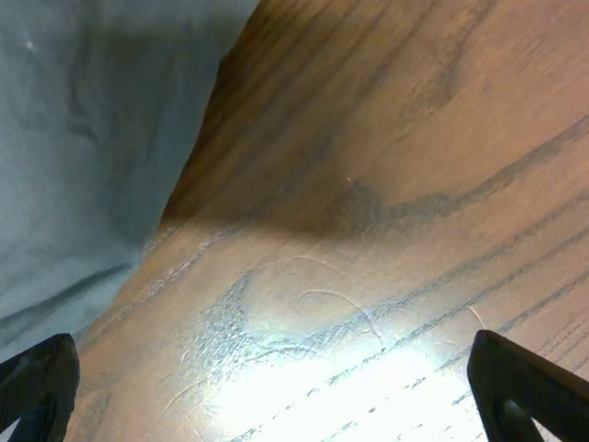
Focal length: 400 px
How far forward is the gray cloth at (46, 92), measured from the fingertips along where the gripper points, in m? 0.087
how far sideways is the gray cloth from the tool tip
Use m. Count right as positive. -0.087
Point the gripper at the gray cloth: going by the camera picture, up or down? up
